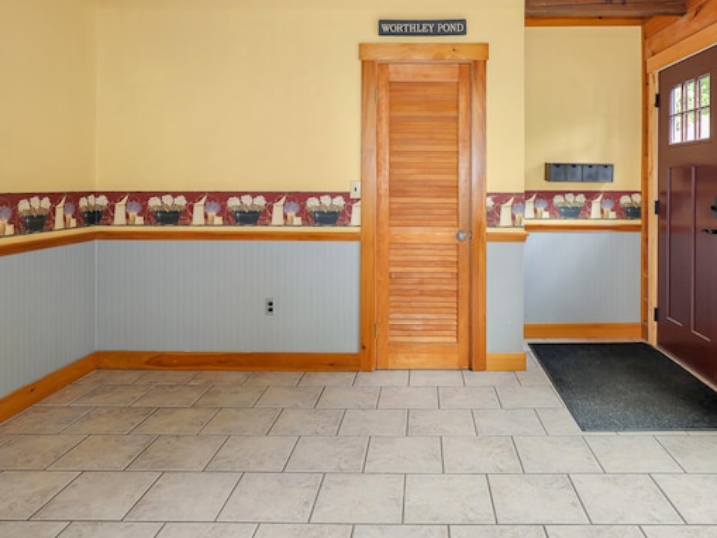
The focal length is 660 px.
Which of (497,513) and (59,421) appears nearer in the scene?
(497,513)

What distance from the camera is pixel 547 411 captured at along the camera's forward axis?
3.70 m

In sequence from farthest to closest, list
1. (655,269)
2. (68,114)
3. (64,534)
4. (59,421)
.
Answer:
(655,269) > (68,114) > (59,421) > (64,534)

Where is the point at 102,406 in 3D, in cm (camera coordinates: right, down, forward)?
(-148, 79, 388)

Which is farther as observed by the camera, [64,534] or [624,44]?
[624,44]

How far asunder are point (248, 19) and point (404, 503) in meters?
3.37

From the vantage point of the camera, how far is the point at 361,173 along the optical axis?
4.54m

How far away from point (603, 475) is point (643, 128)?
11.2 ft

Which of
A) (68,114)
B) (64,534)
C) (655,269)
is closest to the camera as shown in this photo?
(64,534)

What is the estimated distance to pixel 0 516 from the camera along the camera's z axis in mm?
2564

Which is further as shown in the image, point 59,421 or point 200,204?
point 200,204

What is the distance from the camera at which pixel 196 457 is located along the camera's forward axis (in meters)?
3.12

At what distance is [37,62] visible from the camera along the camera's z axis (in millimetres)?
3926

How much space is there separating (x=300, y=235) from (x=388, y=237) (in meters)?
0.60

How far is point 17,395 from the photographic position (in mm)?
3751

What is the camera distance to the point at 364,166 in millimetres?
4516

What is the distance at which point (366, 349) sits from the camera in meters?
4.59

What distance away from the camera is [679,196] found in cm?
472

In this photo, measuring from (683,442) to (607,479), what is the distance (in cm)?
66

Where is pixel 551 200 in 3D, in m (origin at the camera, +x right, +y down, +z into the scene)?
(1.60, -0.56, 5.44)

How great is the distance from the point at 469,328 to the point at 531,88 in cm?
215

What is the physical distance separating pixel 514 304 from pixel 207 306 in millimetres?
2136

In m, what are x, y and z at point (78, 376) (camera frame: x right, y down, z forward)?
(-1.84, 0.71, 4.43)
